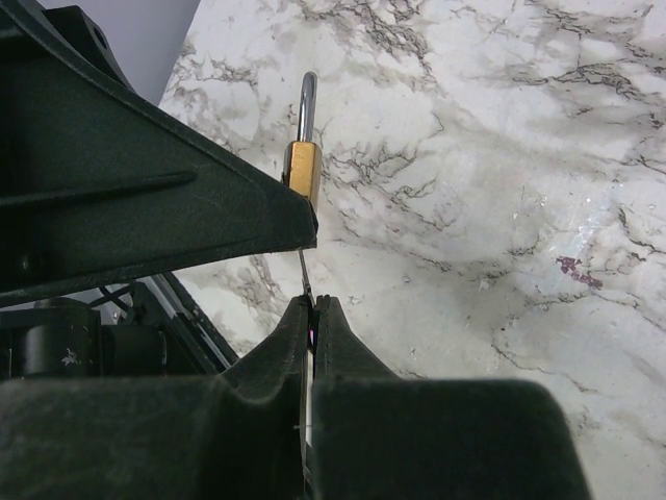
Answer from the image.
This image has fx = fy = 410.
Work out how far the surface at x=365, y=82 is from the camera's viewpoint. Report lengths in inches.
Estimated at 12.7 inches.
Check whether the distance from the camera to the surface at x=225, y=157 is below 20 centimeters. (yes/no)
yes
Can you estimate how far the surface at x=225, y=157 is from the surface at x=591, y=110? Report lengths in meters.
Looks like 0.212 meters.
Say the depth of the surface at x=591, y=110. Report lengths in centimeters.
22.3 centimeters, roughly.
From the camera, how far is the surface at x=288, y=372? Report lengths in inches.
3.2 inches from the camera.
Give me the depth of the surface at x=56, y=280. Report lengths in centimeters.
Roughly 9.9 centimeters.
